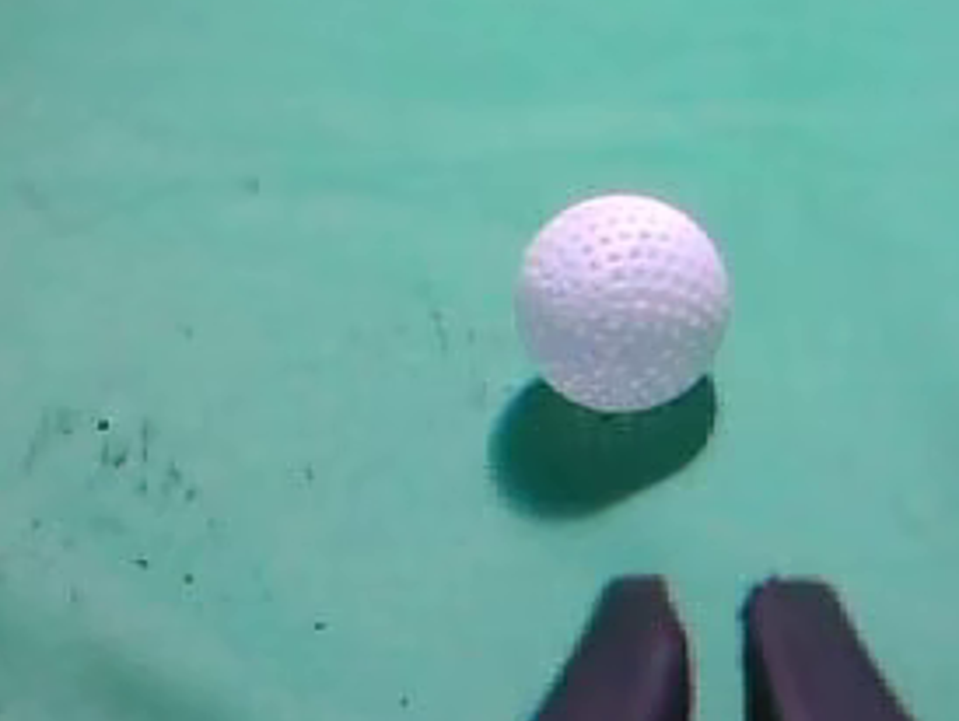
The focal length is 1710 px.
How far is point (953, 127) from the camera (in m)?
0.38
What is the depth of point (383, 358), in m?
0.34
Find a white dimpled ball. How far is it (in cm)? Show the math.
Pixel: (624, 285)
Edges: (623, 197), (623, 411)
Size in pixels = 411 - 197 = 214 px
Real size ~ 3.9 cm
Distance from the camera = focal length * real size / size in pixels = 1710 * 3.9 / 214 = 31.2 cm
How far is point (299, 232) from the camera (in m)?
0.38
